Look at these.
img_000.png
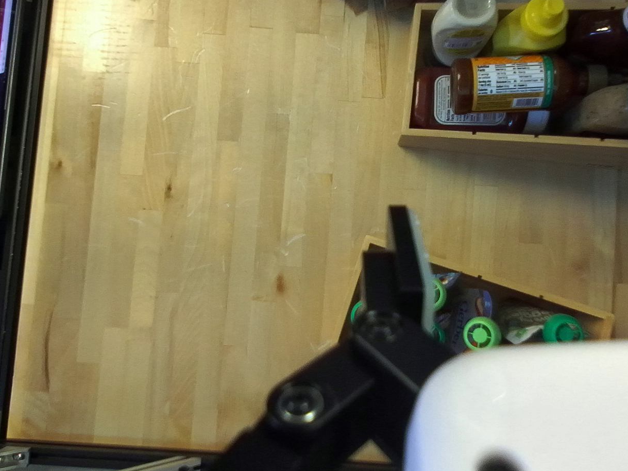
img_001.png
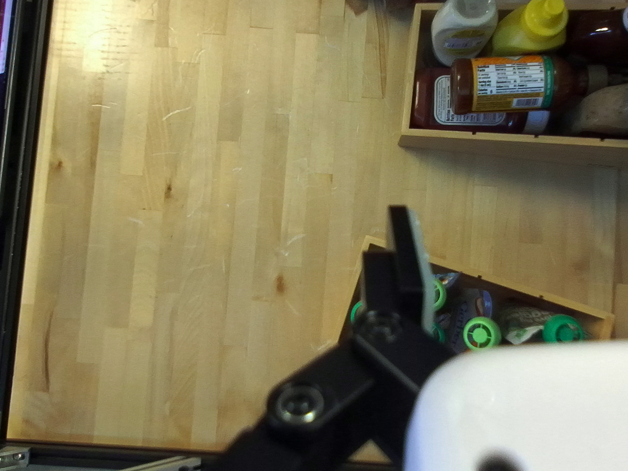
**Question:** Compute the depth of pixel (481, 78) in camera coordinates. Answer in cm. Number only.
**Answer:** 51.3

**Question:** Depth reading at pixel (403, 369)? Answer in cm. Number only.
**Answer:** 10.3

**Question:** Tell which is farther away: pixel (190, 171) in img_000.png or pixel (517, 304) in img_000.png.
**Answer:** pixel (190, 171) in img_000.png

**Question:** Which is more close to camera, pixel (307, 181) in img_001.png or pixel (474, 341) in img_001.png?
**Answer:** pixel (474, 341) in img_001.png

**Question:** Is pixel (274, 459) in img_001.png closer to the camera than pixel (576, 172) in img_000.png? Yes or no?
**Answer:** Yes

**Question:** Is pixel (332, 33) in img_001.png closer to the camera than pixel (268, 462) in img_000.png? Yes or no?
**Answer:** No

